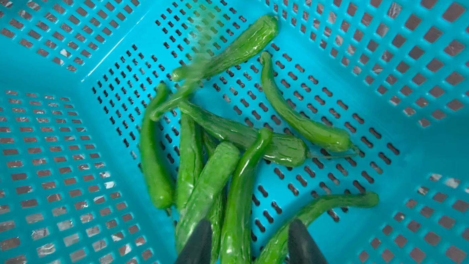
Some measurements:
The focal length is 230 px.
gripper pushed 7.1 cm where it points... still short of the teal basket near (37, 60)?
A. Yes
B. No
A.
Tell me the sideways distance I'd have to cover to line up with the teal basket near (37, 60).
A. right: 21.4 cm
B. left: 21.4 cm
B.
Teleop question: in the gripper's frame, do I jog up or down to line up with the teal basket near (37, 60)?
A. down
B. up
B.
